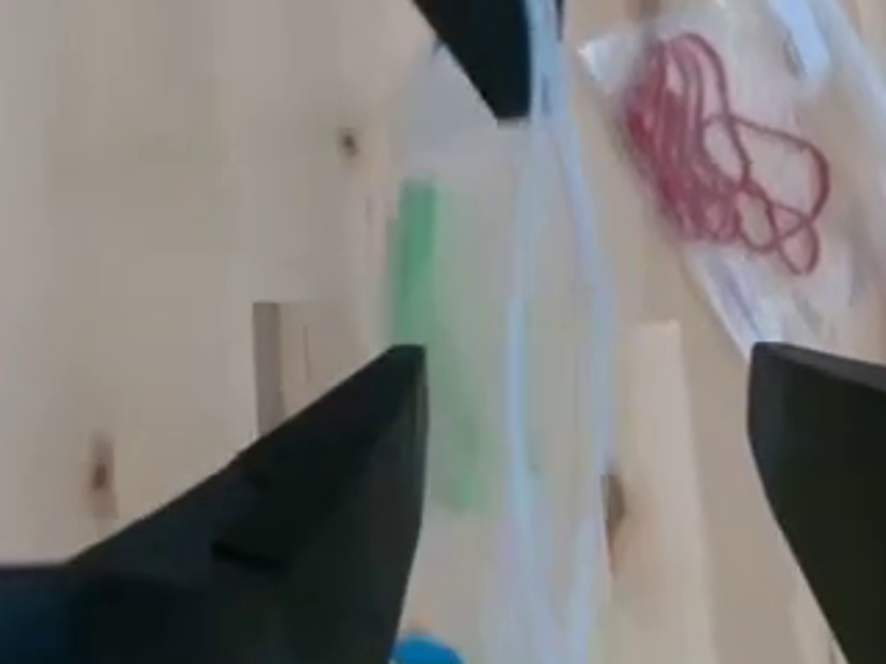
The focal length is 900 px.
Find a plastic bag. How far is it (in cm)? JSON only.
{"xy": [784, 173], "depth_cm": 41.7}
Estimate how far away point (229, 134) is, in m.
0.32
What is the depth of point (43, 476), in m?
0.28
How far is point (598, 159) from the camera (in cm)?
38.2
